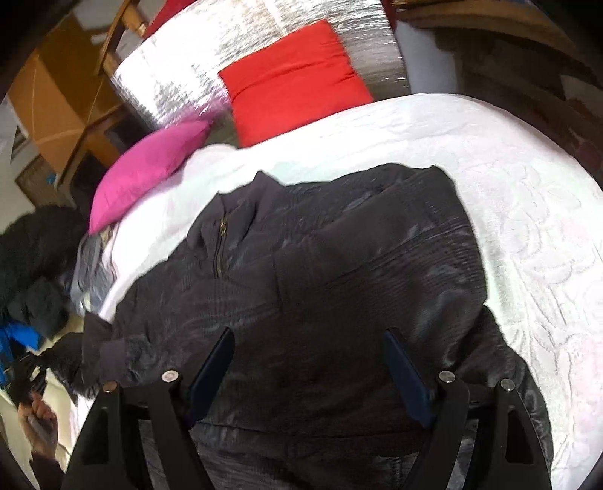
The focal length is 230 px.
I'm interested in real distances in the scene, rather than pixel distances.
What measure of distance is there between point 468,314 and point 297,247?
15.3cm

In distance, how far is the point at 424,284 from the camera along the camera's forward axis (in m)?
0.129

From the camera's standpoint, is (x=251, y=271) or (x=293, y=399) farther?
(x=251, y=271)

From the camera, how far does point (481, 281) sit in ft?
0.365

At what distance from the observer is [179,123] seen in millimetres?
705

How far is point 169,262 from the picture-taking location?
1.057ft

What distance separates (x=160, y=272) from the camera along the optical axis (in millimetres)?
320

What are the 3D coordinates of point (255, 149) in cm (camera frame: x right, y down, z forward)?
(-12.2, -27.6, 49.5)

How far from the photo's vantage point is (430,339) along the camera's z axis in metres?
0.112

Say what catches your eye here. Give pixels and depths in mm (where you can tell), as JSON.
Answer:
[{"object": "dark grey jacket", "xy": [339, 271], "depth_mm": 176}, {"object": "pink cushion", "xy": [150, 166], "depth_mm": 421}, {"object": "red cushion", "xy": [294, 78], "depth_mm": 493}, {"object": "silver foil panel", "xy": [234, 45]}, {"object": "white bedspread", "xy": [528, 196]}]

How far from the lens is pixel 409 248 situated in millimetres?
146

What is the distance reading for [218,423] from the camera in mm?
144

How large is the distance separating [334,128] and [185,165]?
37.8 centimetres

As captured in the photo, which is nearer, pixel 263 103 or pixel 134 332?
pixel 134 332

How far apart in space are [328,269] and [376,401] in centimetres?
10.5

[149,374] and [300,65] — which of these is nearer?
[149,374]

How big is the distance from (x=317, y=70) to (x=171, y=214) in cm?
54.1

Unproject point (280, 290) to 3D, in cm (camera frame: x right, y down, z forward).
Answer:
(-2.2, 2.2, 19.6)
